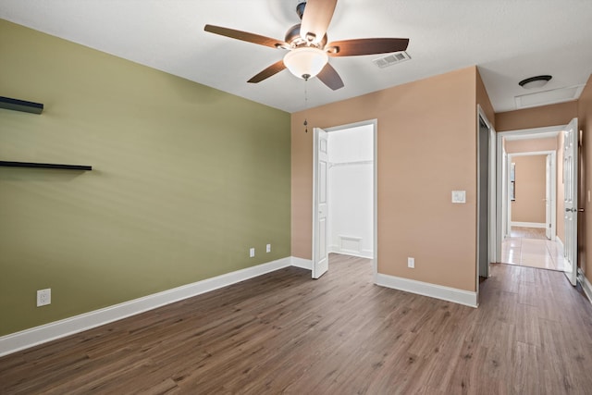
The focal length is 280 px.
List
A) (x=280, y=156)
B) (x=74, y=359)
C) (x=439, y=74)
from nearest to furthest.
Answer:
1. (x=74, y=359)
2. (x=439, y=74)
3. (x=280, y=156)

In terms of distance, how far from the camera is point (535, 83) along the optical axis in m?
3.30

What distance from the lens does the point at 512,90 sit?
363cm

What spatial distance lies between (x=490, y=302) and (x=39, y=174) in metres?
4.59

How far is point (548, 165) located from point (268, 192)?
26.6 ft

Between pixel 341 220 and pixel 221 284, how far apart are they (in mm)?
2889

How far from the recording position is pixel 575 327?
100.0 inches

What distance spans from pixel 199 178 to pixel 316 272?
2.05m

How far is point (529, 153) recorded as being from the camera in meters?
7.06

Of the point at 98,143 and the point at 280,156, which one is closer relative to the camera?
the point at 98,143

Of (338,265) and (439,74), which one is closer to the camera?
(439,74)

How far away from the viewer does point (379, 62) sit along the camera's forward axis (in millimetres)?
2883

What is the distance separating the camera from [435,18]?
2.15 m

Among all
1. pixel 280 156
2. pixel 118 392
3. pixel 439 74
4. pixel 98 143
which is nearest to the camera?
pixel 118 392

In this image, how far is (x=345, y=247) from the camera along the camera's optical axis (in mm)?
5531

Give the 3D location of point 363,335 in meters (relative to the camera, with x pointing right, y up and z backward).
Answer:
(0.59, -1.20, -2.41)

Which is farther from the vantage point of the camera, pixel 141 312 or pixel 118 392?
pixel 141 312

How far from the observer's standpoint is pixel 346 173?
5648 millimetres

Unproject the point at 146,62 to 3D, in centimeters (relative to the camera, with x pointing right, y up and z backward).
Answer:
(-154, 140, -286)

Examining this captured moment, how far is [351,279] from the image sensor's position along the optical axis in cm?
390

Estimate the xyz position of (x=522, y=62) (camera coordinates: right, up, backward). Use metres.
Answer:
(2.33, 1.39, -2.86)

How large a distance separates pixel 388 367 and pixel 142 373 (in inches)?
67.8

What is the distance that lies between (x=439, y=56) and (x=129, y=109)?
3.16 metres
